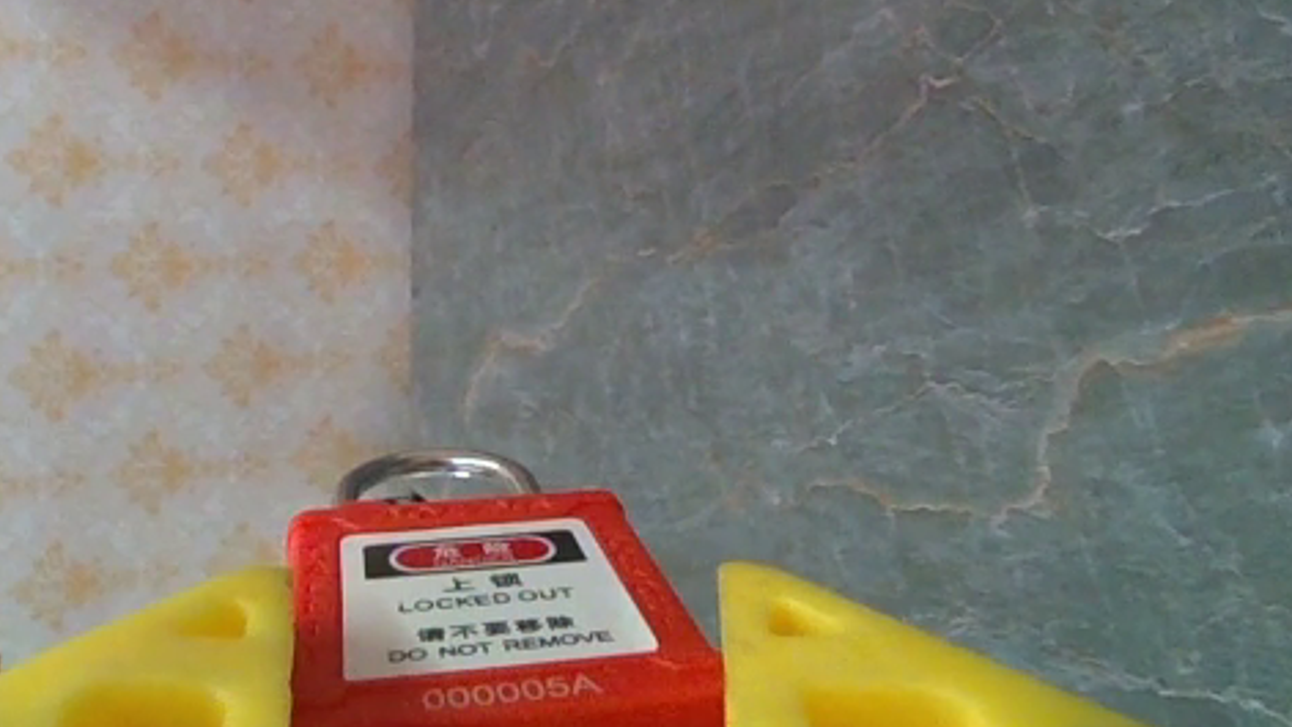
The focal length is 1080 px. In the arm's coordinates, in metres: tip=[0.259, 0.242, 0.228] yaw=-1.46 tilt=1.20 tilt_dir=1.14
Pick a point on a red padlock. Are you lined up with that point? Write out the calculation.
Red padlock: at (503, 665)
Spot straight below the gripper: (522, 624)
Offset right in the picture ≈ 0.006 m
Offset up in the picture ≈ -0.001 m
Picture right, in the arm's axes = (cos(yaw), sin(yaw)) = (cos(-1.46), sin(-1.46)) = (0.111, -0.994)
Picture up, in the arm's axes = (-sin(yaw), cos(yaw)) = (0.994, 0.111)
Move = offset right * picture right + offset up * picture up = 0.006 * (0.111, -0.994) + (-0.001) * (0.994, 0.111) = (0.000, -0.006) m
Target = tip + move = (0.259, 0.242) + (0.000, -0.006) = (0.259, 0.236) m
Length of the move = sqrt(0.000^2 + (-0.006)^2) = 0.006 m
Lined up (within 0.02 m)? 0.006 < 0.02, so yes
